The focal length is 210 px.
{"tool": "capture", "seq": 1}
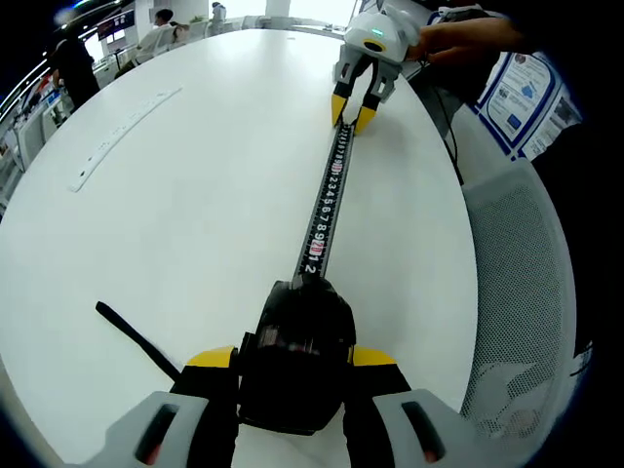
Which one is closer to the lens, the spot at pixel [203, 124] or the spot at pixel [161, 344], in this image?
the spot at pixel [161, 344]
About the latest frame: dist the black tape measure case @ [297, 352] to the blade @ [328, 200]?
~154 millimetres
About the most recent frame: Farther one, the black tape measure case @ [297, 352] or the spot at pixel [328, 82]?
the spot at pixel [328, 82]
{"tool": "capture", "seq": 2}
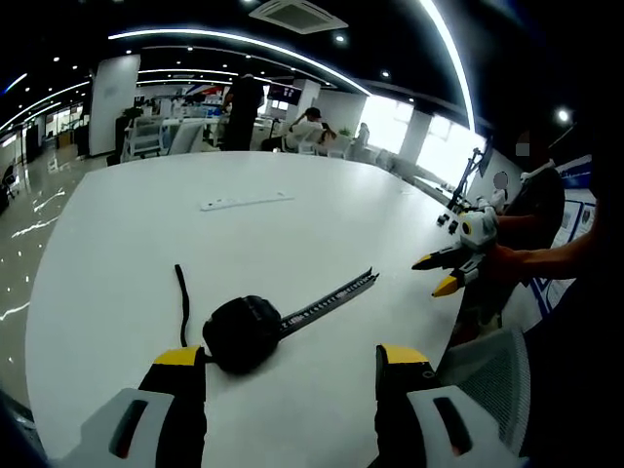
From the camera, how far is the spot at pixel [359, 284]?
~372 millimetres
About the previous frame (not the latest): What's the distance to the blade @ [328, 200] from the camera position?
~200 millimetres
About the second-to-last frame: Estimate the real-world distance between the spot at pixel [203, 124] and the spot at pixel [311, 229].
~226 millimetres
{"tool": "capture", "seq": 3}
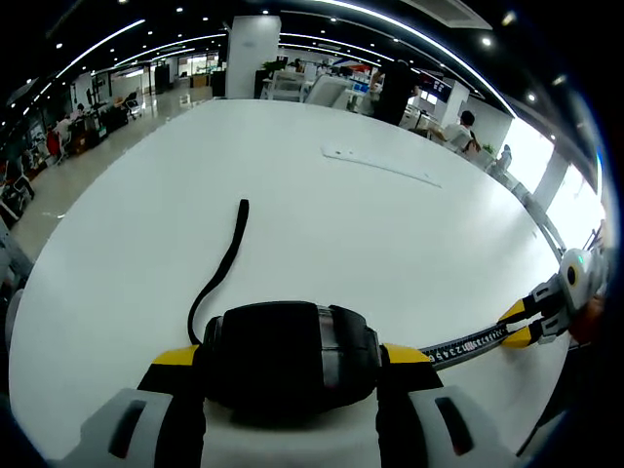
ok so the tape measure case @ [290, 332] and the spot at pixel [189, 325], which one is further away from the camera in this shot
the spot at pixel [189, 325]
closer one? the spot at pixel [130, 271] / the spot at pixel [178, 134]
the spot at pixel [130, 271]
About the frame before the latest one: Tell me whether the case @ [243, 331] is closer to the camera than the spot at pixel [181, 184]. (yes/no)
yes
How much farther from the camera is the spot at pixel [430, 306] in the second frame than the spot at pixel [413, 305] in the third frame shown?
204 millimetres
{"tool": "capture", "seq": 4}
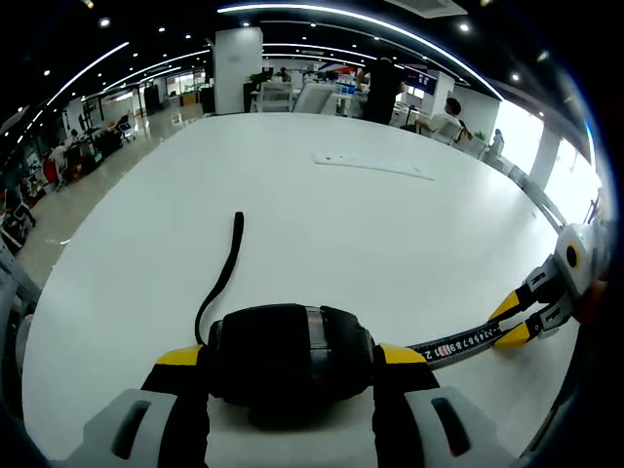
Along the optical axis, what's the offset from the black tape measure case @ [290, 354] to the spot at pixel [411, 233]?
~179 millimetres
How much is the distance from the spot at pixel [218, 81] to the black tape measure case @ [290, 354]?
~5714 millimetres
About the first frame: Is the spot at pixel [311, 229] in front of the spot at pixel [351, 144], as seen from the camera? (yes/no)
yes
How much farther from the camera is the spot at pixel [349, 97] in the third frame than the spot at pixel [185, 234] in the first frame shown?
2353 millimetres
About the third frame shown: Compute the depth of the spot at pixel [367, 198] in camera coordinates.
~284 millimetres
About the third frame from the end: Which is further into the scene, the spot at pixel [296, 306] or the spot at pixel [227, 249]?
the spot at pixel [227, 249]
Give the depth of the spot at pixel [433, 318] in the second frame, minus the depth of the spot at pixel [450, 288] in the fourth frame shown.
165 millimetres
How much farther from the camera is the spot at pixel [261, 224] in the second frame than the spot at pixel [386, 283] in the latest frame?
284 millimetres
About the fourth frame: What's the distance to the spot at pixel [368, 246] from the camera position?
~228 millimetres
